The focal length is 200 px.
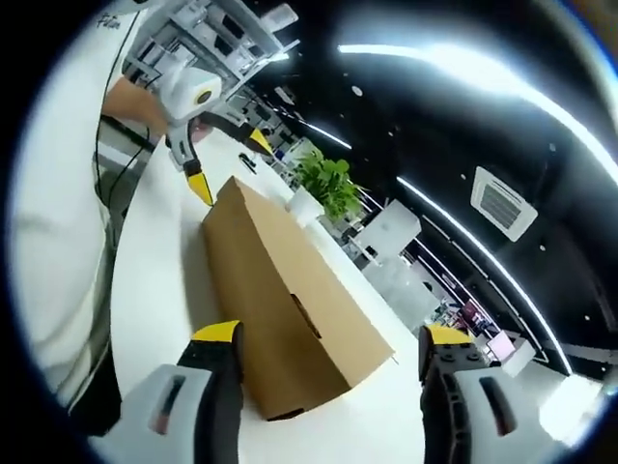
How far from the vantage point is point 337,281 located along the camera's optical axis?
0.946ft

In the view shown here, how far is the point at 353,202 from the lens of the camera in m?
0.882

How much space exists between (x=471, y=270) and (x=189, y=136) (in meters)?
5.732

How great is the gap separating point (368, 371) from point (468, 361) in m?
0.096

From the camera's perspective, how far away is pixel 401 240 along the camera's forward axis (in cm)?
480.6

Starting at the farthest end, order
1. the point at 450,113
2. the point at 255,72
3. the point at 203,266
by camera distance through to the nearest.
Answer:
1. the point at 450,113
2. the point at 255,72
3. the point at 203,266

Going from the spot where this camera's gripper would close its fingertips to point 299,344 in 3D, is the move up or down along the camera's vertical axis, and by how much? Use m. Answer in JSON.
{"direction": "down", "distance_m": 0.021}

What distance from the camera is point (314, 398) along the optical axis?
0.345 ft

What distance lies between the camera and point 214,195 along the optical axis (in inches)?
15.64

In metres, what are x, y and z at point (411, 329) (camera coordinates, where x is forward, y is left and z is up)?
(1.004, -0.500, -0.539)

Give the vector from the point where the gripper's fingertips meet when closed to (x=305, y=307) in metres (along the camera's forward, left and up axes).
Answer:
(0.019, 0.026, 0.000)

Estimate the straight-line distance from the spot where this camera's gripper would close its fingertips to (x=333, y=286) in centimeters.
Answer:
12.7

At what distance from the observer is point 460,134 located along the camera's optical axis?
1.838m

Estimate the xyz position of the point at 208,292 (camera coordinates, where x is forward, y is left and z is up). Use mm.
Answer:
(196, 132, -64)

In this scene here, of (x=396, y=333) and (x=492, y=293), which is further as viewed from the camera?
(x=492, y=293)

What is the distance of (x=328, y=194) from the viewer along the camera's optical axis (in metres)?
0.818

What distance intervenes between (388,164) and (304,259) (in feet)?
14.715

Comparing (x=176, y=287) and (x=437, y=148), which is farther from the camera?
(x=437, y=148)

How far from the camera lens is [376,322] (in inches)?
24.43

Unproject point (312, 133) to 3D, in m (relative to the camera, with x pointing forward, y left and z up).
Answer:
(4.969, 0.339, 2.734)

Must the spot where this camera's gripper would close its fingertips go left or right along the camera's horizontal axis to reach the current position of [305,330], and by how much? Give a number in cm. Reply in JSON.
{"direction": "left", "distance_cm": 2.5}

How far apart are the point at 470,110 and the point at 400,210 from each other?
3596 mm

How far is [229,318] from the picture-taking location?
0.176 metres

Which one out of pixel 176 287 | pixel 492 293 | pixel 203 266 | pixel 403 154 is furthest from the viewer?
pixel 492 293

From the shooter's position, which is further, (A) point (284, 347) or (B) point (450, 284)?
(B) point (450, 284)

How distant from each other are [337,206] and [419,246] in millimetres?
4826

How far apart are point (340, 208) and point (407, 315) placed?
751mm
